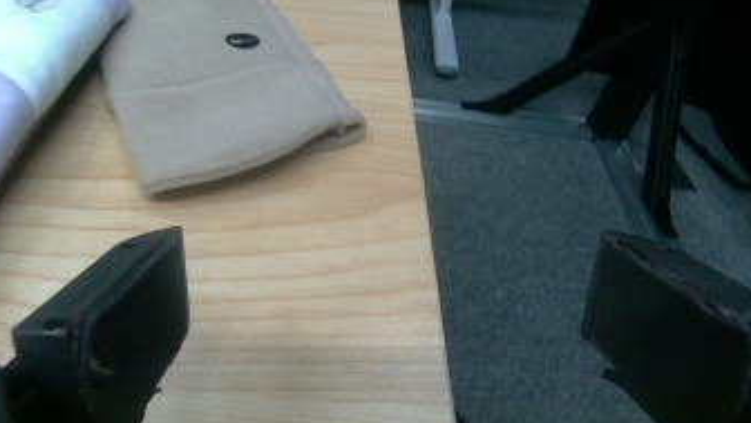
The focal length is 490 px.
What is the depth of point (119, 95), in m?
0.183
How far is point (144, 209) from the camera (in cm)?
15.6
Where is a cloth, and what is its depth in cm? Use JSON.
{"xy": [226, 99], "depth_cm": 18.5}
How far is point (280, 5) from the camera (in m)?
0.267
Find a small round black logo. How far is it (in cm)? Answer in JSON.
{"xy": [244, 41], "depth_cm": 21.1}
